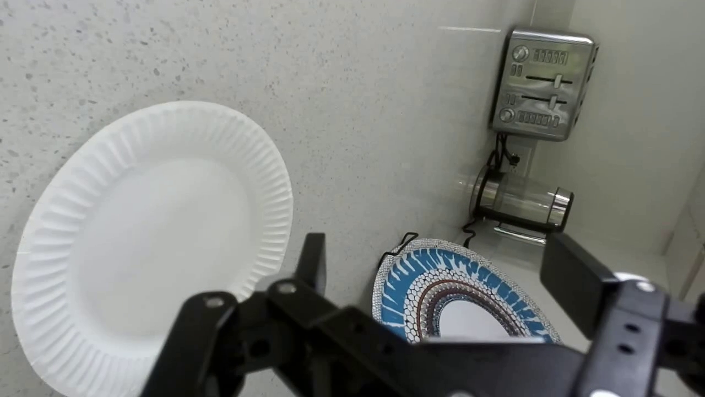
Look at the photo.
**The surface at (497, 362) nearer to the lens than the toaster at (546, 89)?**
Yes.

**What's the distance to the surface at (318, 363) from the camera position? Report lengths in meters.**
0.10m.

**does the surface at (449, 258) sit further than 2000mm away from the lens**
No.

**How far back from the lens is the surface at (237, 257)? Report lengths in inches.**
14in, roughly.

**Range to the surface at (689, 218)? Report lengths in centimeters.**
108cm, roughly.

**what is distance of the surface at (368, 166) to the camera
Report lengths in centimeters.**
Estimated at 54cm.

